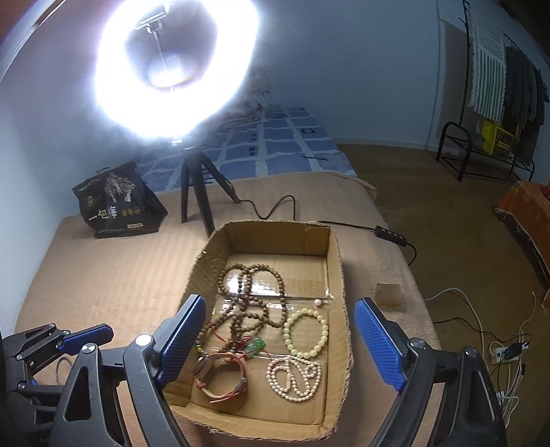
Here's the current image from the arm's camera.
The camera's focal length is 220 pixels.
The small pale block near (389, 293) nearer to the lens than the black printed bag near (116, 205)? Reply YES or NO.
Answer: YES
How far into the scene is point (324, 140), counting from the camera, in millimeters? Digits only.
Answer: 774
Distance, the black tripod near (199, 191) to the open cardboard box near (337, 275), in millimeters? Digits only.
Answer: 255
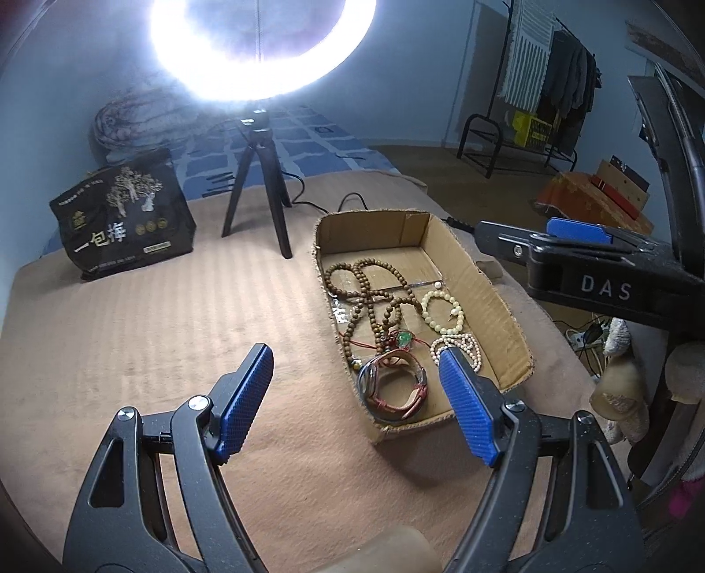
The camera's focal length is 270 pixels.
The black tripod near (274, 194) nearer to the lens than point (367, 98)? Reply YES or NO.
Answer: YES
How far into the scene is point (363, 67), counting from the camera, in millimeters? Digits only.
Answer: 1293
Distance, point (525, 117) to the black tripod near (274, 194), in millimeters? Digits only.
Answer: 2082
